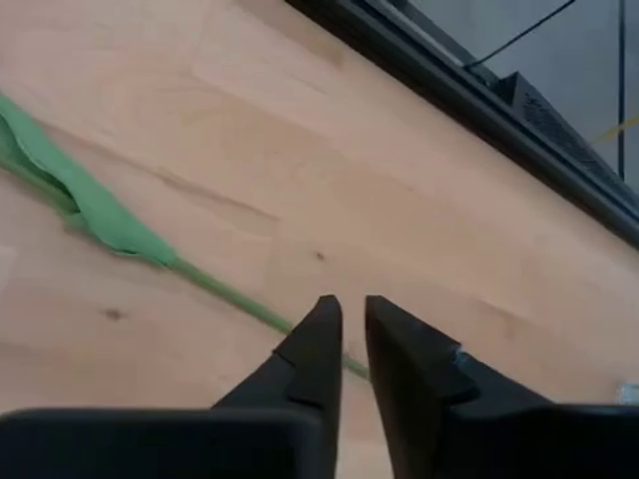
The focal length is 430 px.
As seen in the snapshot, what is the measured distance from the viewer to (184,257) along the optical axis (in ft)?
0.590

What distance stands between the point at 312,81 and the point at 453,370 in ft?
0.638

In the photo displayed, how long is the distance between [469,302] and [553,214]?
0.438ft

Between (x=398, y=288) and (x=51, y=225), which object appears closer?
(x=51, y=225)

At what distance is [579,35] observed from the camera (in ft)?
8.606

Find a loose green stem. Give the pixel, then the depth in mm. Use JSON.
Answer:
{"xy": [80, 200], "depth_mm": 156}

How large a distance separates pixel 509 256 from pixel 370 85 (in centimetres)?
15.7

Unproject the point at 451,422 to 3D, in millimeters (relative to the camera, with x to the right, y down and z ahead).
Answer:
(17, 23, 55)

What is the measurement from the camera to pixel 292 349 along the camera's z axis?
73mm

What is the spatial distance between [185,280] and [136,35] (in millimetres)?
106

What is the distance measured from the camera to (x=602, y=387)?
36.2 centimetres

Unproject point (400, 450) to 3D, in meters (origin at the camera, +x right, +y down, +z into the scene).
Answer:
(0.014, 0.038, 0.077)

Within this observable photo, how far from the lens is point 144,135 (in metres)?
0.177

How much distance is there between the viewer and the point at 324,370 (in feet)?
0.217

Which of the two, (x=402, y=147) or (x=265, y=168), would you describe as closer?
(x=265, y=168)

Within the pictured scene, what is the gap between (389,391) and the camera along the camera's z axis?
0.081 m

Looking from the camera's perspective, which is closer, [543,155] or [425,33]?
[425,33]

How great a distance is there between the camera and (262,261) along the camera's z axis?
200mm
